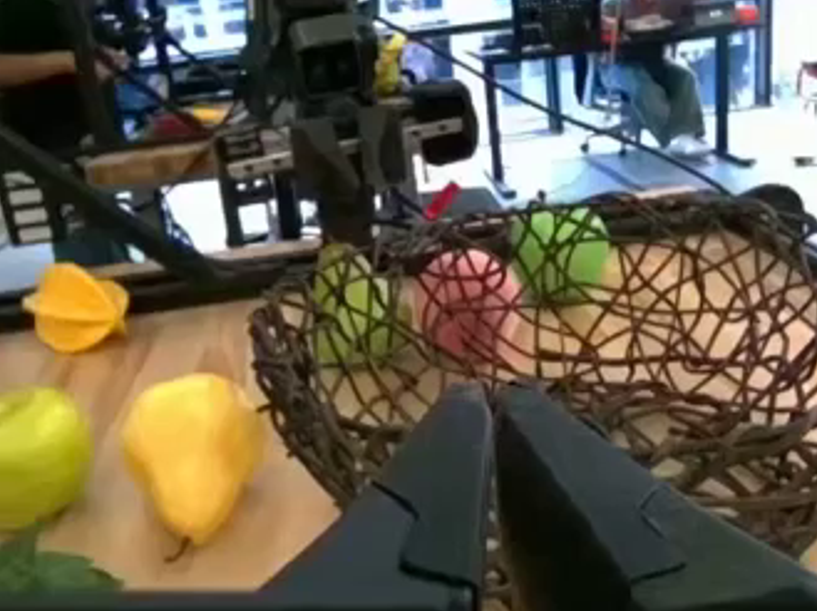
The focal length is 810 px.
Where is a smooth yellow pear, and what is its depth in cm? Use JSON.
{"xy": [192, 428], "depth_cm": 42.0}
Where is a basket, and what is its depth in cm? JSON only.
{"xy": [726, 329], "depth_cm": 58.8}
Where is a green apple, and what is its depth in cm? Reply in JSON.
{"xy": [16, 450], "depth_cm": 40.2}
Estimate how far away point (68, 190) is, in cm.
71.2
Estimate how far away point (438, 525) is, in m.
0.067
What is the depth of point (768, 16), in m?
4.516
